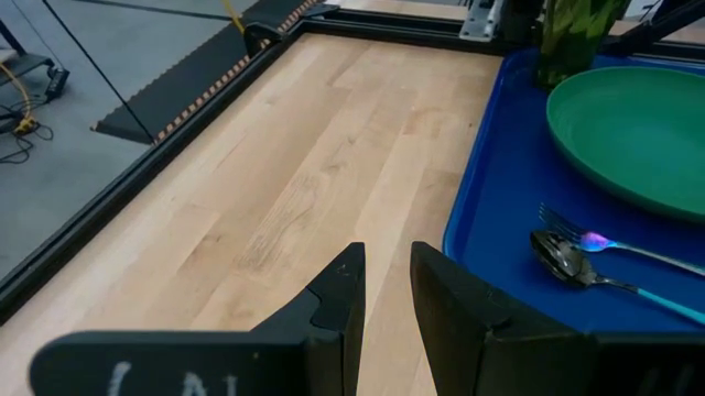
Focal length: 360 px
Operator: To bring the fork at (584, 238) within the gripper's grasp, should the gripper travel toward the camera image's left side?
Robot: No.
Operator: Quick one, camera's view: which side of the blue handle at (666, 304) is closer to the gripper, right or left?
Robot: Left.
